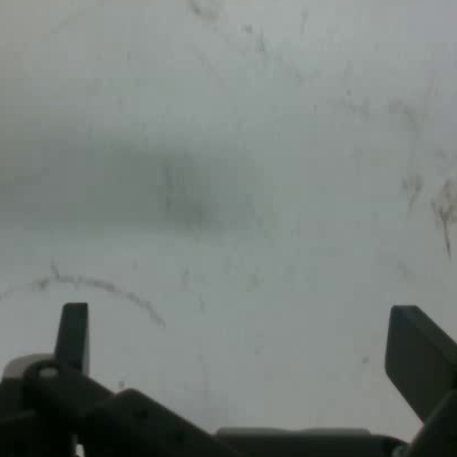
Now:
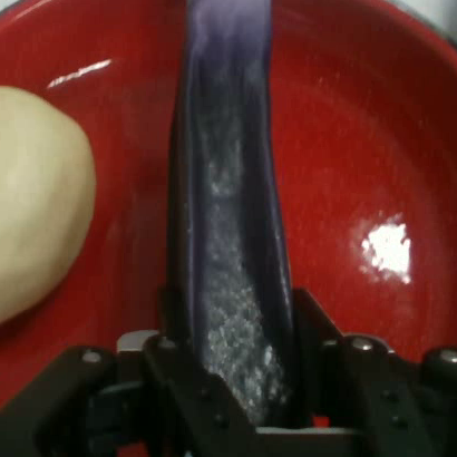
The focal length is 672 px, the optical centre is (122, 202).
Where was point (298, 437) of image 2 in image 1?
on the gripper
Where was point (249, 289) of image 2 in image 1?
out of view
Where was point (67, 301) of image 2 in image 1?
out of view
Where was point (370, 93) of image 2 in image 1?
out of view
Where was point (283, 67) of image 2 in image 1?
out of view
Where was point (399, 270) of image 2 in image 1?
out of view
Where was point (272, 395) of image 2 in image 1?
out of view
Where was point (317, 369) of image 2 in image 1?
out of view
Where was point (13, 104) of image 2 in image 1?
out of view
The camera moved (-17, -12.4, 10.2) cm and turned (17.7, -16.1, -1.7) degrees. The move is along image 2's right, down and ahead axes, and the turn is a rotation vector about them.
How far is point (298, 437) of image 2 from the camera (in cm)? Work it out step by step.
Same point in image 1: it moves with the camera, so can't triangulate
Estimated depth ~ 10.9 cm
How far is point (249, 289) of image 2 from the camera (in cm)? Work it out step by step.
Same point in image 1: out of view, so can't triangulate
Estimated depth ~ 17.7 cm
